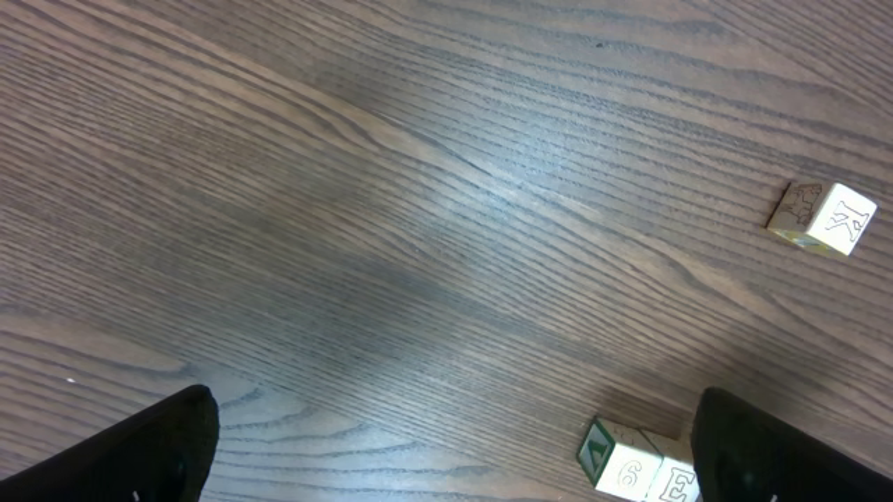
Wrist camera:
### If the gripper were lined up over the cube seen at (674, 472) but meant to reach the block seen at (823, 214), which way should it shift in the image, right or left?
right

### If the items were numbered upward starting from the bottom of the picture, which of the cube seen at (674, 472) or the block seen at (823, 214) gets the smaller number?
the cube

### If I want to set a napkin beside the cube seen at (674, 472) on the side facing the block seen at (823, 214), which side of the cube seen at (674, 472) is that in the image, left or right?
right

